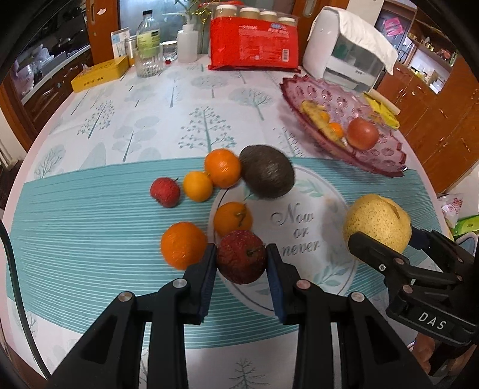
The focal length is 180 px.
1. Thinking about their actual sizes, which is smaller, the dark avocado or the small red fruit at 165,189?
The small red fruit
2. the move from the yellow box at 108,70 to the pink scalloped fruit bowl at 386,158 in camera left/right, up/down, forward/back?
Right: 64.9 centimeters / down: 29.0 centimeters / back: 5.9 centimeters
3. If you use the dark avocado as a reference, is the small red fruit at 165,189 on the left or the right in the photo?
Left
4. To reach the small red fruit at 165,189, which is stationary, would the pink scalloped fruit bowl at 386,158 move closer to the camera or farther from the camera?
Closer
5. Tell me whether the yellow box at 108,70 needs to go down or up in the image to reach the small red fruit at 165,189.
Down
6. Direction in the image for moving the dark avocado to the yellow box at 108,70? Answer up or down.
Up
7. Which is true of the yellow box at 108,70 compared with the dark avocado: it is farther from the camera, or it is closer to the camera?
Farther
